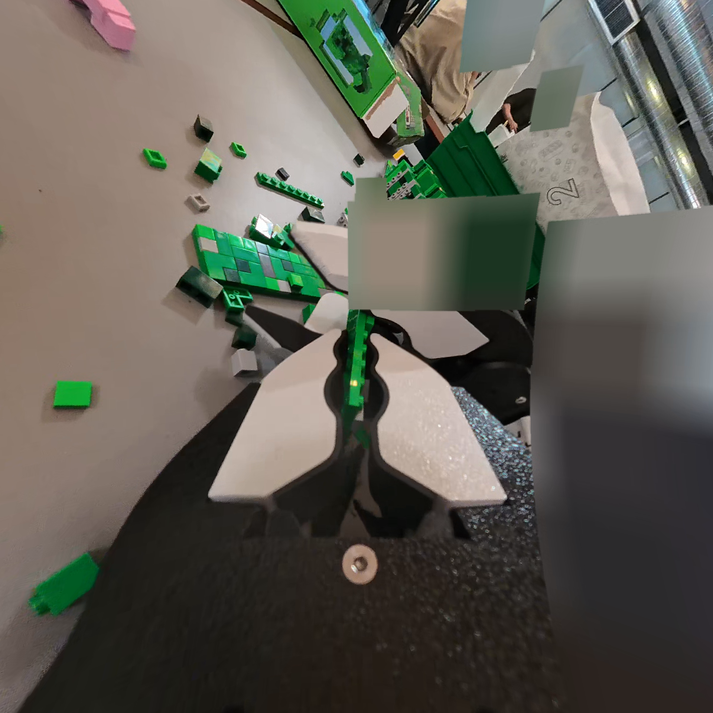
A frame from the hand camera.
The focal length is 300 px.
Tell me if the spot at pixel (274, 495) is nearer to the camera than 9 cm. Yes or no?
Yes
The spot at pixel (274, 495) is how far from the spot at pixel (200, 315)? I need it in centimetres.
10.3
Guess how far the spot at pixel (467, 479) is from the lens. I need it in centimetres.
6.7
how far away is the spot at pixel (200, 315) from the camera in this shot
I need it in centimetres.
13.7
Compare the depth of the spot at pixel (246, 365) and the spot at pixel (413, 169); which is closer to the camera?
spot at pixel (246, 365)
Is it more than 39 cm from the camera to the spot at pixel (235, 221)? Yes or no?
No
